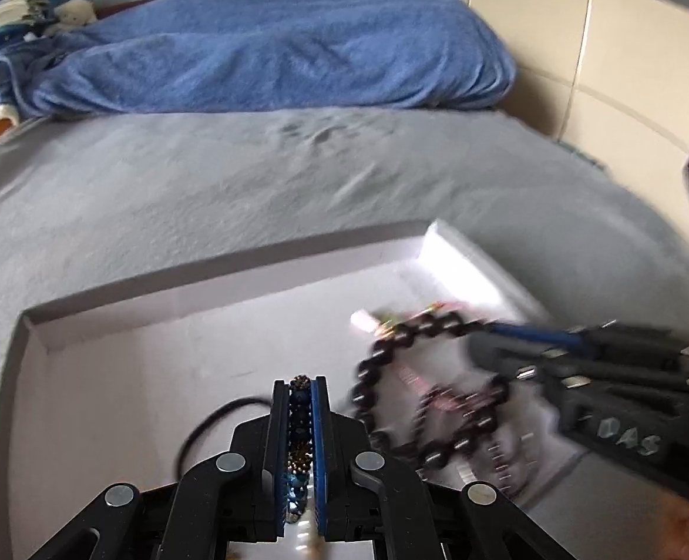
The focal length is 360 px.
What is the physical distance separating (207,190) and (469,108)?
0.797 metres

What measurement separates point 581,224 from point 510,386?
34.5cm

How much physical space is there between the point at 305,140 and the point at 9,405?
47.3cm

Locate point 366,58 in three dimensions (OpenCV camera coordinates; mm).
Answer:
(67, -541, 767)

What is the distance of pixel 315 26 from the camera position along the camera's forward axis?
758 millimetres

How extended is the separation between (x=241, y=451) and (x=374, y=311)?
0.531 ft

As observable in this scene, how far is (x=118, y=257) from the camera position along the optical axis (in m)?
0.254

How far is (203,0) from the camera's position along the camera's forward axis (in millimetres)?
743

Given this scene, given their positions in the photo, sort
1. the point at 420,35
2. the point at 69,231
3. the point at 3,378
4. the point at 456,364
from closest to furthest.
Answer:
the point at 3,378 → the point at 456,364 → the point at 69,231 → the point at 420,35

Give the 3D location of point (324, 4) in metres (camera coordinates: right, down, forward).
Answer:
(-0.029, -0.780, 0.805)

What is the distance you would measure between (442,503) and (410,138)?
58.6 centimetres

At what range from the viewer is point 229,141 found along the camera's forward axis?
1.554 feet

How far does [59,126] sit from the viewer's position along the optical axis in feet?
1.814

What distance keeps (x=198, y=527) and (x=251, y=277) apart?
17.8 centimetres

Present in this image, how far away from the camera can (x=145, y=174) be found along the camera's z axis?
14.72 inches

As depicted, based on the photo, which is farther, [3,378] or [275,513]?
[3,378]

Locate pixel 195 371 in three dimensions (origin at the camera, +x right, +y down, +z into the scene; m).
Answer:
(-0.080, 0.049, 0.180)

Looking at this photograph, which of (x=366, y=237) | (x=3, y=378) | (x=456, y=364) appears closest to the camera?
(x=3, y=378)

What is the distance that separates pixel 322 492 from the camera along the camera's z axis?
0.218 ft

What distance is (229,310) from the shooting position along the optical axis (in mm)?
217

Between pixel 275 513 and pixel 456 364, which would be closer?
pixel 275 513

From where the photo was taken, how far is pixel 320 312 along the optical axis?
22.5cm

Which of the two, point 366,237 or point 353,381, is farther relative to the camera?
point 366,237
